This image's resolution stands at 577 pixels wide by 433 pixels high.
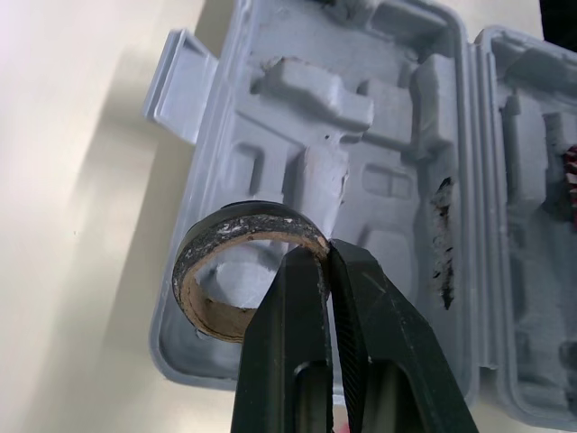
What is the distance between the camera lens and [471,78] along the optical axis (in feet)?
0.579

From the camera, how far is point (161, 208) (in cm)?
14.6

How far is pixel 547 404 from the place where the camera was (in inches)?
5.22

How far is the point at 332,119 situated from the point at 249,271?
77 mm

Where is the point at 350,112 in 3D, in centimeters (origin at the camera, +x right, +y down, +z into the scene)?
(2.7, -4.7, 15.9)

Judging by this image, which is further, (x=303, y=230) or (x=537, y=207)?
(x=537, y=207)

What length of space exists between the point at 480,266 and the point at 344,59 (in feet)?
0.393

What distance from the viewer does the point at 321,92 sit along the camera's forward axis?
153 millimetres

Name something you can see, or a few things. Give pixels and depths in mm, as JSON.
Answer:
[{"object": "tape roll", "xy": [248, 220], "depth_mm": 78}]

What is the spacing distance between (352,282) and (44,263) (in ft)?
0.401

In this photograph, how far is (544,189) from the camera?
168 mm

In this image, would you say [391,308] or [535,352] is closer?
[391,308]

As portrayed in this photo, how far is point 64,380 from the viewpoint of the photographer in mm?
124

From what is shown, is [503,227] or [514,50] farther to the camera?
[514,50]

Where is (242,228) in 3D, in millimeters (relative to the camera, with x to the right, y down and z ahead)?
(-10, 3, 77)

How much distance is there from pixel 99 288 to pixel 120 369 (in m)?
0.031

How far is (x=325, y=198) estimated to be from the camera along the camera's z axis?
14.1cm

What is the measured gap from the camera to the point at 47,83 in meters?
0.151
